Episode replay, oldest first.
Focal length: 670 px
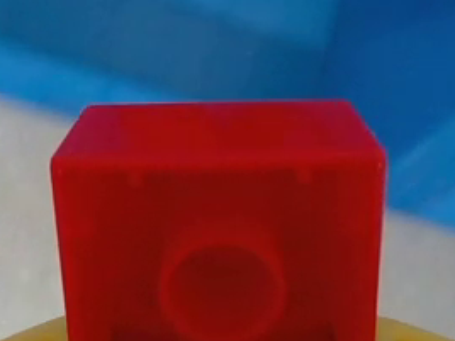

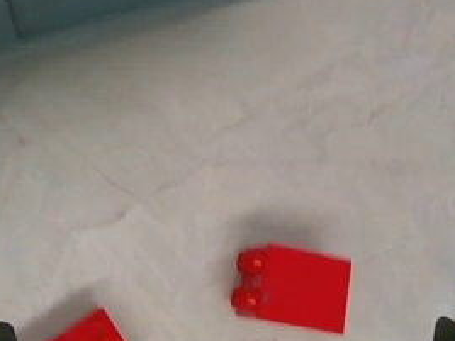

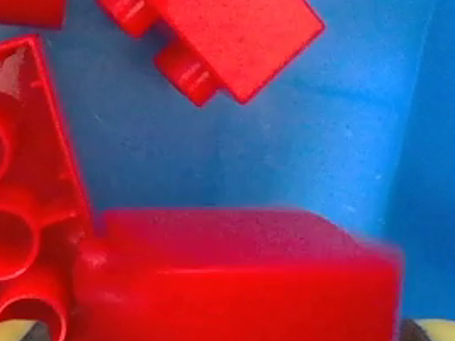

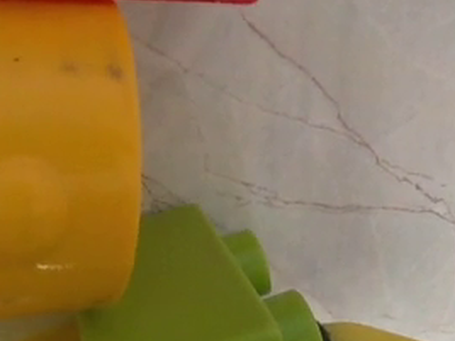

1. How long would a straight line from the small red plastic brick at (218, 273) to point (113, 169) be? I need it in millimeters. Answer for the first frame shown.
15 mm.
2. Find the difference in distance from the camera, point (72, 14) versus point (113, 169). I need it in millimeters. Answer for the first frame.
175 mm.
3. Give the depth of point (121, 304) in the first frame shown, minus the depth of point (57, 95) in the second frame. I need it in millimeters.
-233 mm.
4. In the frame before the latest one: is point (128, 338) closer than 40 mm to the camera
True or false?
False.
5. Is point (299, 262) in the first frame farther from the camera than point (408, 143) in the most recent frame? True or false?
False.
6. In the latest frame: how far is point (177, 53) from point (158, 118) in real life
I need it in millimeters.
9 mm.
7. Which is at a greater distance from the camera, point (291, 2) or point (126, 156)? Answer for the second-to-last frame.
Point (126, 156).
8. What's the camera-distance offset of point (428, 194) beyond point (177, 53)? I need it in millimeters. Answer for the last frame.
25 mm.
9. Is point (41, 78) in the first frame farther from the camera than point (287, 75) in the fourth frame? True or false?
True.
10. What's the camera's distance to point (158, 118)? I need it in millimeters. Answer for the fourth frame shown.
89 mm.
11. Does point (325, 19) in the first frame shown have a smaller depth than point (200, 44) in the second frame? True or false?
True.
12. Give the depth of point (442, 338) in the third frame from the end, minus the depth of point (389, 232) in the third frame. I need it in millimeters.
-59 mm.
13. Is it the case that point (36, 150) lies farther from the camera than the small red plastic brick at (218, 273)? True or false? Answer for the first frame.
True.
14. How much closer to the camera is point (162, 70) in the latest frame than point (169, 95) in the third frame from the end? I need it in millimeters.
228 mm.
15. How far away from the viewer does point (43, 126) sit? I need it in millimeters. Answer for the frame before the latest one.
113 mm.
